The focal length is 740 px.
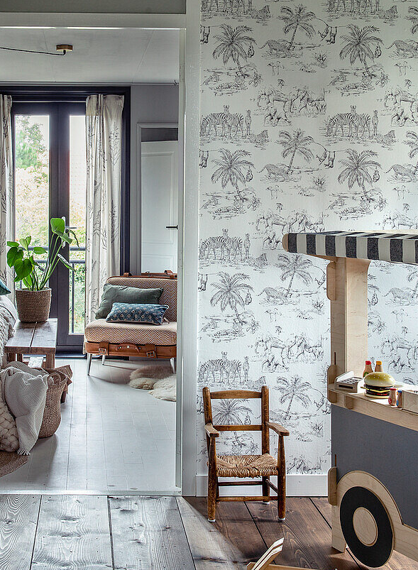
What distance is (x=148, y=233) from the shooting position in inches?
288

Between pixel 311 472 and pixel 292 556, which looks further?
pixel 311 472

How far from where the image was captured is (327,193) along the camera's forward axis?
3626 millimetres

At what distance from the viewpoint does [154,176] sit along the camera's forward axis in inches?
285

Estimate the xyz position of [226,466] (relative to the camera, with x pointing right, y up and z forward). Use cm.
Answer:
(8, -83, 335)

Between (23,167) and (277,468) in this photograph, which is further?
(23,167)

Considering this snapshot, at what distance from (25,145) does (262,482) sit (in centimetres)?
510

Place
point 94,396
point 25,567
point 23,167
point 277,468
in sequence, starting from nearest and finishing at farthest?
point 25,567, point 277,468, point 94,396, point 23,167

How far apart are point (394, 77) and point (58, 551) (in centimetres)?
264

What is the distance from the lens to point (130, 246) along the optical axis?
735 cm

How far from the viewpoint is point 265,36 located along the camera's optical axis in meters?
3.56

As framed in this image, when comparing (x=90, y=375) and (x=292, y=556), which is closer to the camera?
(x=292, y=556)

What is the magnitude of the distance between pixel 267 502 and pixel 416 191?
169 cm

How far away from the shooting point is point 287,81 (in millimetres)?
3579

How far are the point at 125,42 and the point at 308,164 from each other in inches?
103

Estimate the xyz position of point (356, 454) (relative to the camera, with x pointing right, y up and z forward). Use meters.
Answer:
(0.58, -0.66, 2.87)

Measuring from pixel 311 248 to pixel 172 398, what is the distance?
3068mm

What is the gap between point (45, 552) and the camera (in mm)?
2912

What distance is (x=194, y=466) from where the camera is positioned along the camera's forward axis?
11.8 ft

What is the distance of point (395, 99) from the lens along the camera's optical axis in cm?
361

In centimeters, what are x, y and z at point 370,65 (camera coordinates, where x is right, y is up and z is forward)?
(78, 106, 359)

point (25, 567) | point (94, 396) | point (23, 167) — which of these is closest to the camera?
point (25, 567)

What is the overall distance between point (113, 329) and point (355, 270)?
3.75m
